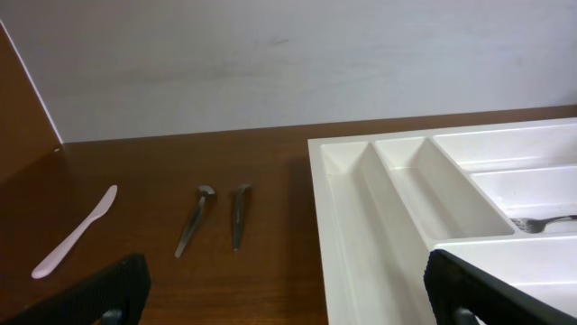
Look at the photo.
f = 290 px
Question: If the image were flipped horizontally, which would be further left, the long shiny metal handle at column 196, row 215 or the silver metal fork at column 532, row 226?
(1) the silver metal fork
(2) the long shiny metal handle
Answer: 1

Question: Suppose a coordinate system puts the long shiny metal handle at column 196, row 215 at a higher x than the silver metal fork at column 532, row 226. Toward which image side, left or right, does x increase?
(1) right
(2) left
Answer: 2

